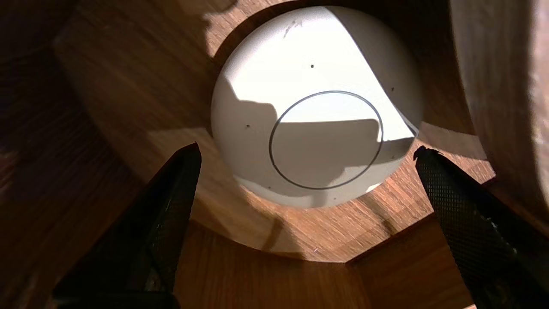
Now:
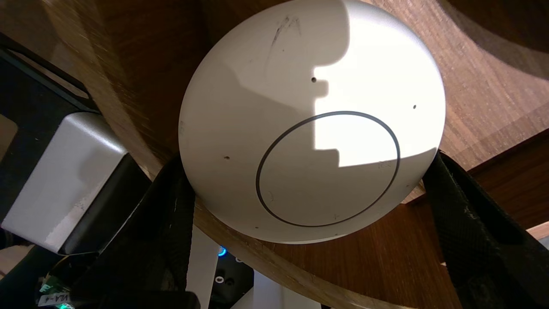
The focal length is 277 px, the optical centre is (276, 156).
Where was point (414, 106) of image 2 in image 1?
moved
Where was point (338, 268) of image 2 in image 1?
out of view
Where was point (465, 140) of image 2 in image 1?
[401, 203]
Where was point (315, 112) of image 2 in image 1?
moved
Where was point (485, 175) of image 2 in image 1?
[422, 234]
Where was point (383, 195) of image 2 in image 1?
on the gripper
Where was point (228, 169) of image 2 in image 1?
moved
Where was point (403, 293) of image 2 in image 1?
out of view
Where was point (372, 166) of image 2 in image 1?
moved
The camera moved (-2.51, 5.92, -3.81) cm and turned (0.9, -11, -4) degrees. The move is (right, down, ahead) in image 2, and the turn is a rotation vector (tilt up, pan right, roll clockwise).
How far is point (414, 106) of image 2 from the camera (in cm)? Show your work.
Match in image 1: it moved, so can't triangulate
Depth ≈ 7.9 cm
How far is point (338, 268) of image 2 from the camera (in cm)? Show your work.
Match in image 1: out of view, so can't triangulate
Depth ≈ 18.4 cm
